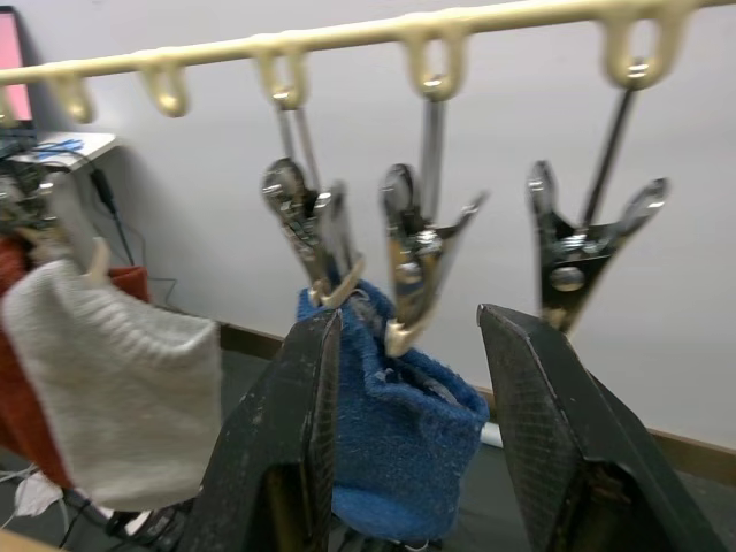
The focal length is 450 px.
50 centimetres — is the spot at 93,154 closer than that to the camera?
No.
checking depth order, the spot at 585,442 or the spot at 498,342 nearer the camera?
The spot at 585,442.
How do the spot at 667,61 and the spot at 299,360 compare, which is closer to the camera?
The spot at 299,360.
